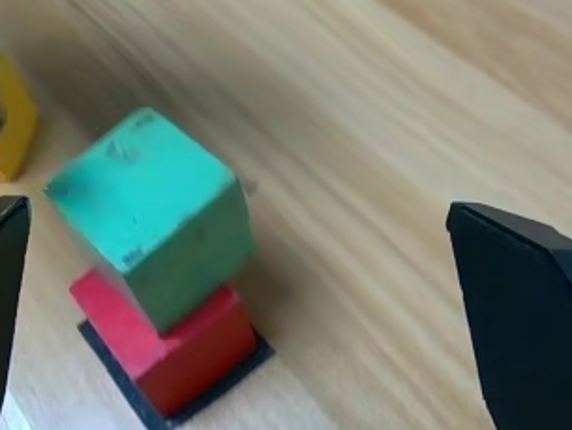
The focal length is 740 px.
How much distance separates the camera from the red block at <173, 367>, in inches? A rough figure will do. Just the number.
9
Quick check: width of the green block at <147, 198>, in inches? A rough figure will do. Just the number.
2
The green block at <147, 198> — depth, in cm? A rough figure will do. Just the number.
20
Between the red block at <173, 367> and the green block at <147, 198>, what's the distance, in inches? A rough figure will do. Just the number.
2
